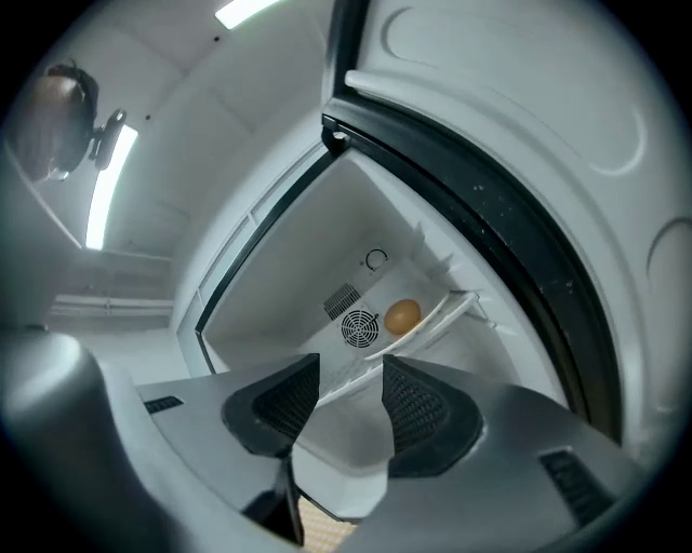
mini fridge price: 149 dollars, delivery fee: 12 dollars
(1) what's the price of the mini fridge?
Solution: the mini fridge costs 149 dollars.
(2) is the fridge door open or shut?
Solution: the fridge door is open.
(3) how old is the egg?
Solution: i can't tell how old the egg is from a photo.
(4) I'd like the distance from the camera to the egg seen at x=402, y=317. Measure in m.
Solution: 0.198 m
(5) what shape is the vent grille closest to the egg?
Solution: round
